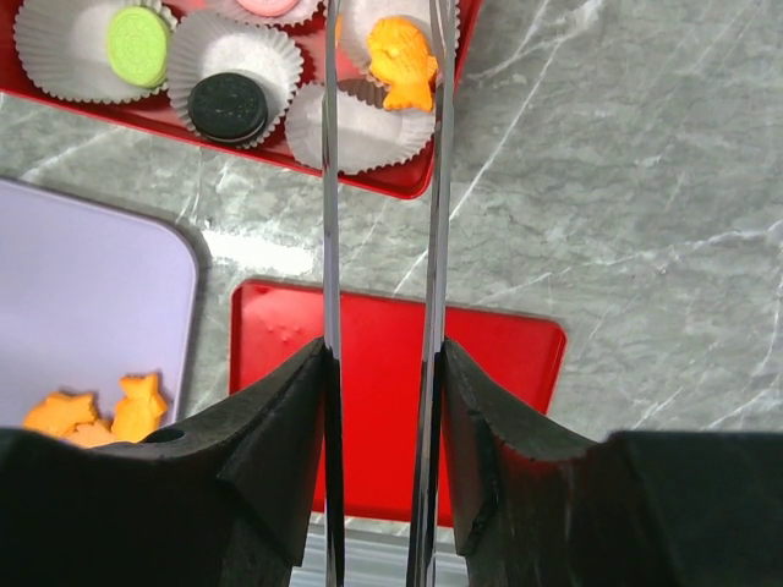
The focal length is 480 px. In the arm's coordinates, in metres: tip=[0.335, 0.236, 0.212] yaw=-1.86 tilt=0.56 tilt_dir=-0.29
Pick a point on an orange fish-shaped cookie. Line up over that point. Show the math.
Orange fish-shaped cookie: pixel (401, 58)
Spot straight below the gripper: (397, 229)
Gap right in the image ≈ 0.004 m
Gap up in the image ≈ 0.106 m
Image right, in the arm's axes = (cos(yaw), sin(yaw)) = (cos(-1.86), sin(-1.86)) = (-0.285, -0.958)
Image up, in the arm's axes = (-sin(yaw), cos(yaw)) = (0.958, -0.285)
Move = gap right * image right + gap up * image up = 0.004 * (-0.285, -0.958) + 0.106 * (0.958, -0.285) = (0.100, -0.034) m
New position = tip + move = (0.335, 0.236) + (0.100, -0.034) = (0.435, 0.202) m
Length of the move = sqrt(0.100^2 + (-0.034)^2) = 0.106 m
Lined up to begin with (within 0.02 m)? 0.106 >= 0.02, so no
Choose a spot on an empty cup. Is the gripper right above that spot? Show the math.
Empty cup: pixel (360, 129)
Spot straight below the gripper: (397, 229)
Gap right in the image ≈ -0.024 m
Gap up in the image ≈ 0.067 m
Image right, in the arm's axes = (cos(yaw), sin(yaw)) = (cos(-1.86), sin(-1.86)) = (-0.285, -0.958)
Image up, in the arm's axes = (-sin(yaw), cos(yaw)) = (0.958, -0.285)
Move = gap right * image right + gap up * image up = -0.024 * (-0.285, -0.958) + 0.067 * (0.958, -0.285) = (0.071, 0.004) m
New position = tip + move = (0.335, 0.236) + (0.071, 0.004) = (0.406, 0.240) m
Length of the move = sqrt(0.071^2 + 0.004^2) = 0.071 m
Lined up (within 0.02 m)? 0.071 >= 0.02, so no
